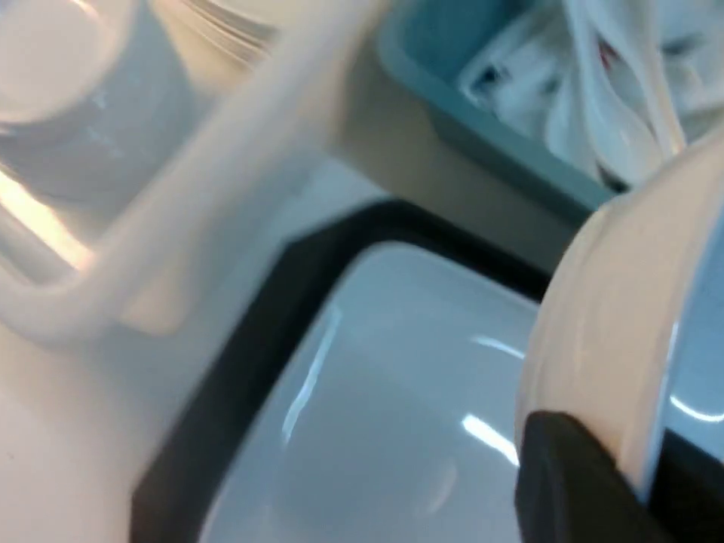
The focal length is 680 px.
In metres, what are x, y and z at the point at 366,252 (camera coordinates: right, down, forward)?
(0.003, -0.012, 0.438)

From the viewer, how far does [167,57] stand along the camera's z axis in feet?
1.311

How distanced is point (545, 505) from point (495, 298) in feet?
1.123

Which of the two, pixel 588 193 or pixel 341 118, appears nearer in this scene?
pixel 588 193

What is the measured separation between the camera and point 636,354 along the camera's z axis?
10.1cm

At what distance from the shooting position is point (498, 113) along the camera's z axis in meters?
0.448

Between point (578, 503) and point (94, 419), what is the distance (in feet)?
1.273

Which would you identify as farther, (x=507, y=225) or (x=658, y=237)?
(x=507, y=225)

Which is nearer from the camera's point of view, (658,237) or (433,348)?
(658,237)

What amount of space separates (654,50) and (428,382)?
0.245 metres

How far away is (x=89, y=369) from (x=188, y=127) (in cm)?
17.1

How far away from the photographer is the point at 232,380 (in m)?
0.399

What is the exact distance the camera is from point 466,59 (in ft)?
1.540

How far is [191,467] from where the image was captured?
1.254 feet

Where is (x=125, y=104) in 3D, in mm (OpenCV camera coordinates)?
(-129, -91, 372)

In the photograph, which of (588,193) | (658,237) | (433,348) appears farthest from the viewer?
(433,348)

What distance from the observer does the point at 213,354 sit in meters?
0.426

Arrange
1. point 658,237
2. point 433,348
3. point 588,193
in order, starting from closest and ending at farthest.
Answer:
point 658,237 < point 588,193 < point 433,348

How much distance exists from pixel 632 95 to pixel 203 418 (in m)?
0.322

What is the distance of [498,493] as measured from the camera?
15.35 inches

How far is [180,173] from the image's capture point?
1.007 feet

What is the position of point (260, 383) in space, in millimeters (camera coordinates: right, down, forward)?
(-60, 67, 404)

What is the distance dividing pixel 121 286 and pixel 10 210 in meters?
0.218
